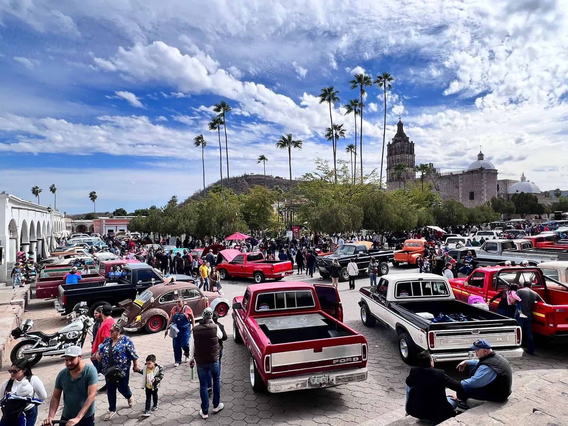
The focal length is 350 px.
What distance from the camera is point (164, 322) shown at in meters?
10.0

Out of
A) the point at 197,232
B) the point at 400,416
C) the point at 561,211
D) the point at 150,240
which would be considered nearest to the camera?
the point at 400,416

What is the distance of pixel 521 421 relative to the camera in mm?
4000

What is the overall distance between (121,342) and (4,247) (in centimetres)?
1805

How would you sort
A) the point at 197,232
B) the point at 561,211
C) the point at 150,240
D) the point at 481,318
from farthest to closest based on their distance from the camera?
the point at 561,211 → the point at 150,240 → the point at 197,232 → the point at 481,318

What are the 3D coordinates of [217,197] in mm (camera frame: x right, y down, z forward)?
(-7570, -1747, 39750)

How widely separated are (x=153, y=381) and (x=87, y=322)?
457 cm

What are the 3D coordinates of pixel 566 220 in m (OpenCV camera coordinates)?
(42.67, 1.15, 53.03)

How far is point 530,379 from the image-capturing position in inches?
208

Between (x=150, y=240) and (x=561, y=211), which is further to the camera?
(x=561, y=211)

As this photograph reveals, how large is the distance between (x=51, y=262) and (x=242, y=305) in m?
17.2

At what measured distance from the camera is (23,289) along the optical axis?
16.3m

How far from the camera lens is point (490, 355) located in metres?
4.48

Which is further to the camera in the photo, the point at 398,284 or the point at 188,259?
the point at 188,259

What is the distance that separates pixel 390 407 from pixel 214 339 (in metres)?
2.91

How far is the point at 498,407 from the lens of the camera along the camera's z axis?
14.1ft

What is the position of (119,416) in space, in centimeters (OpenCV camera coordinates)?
(-251, 311, 536)

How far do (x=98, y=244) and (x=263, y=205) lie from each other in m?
17.8

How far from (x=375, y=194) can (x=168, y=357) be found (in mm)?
29427

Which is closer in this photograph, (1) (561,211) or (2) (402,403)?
(2) (402,403)

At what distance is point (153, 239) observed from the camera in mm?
45406

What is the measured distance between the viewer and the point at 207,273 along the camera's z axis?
15109 millimetres

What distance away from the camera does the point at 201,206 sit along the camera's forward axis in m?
36.0
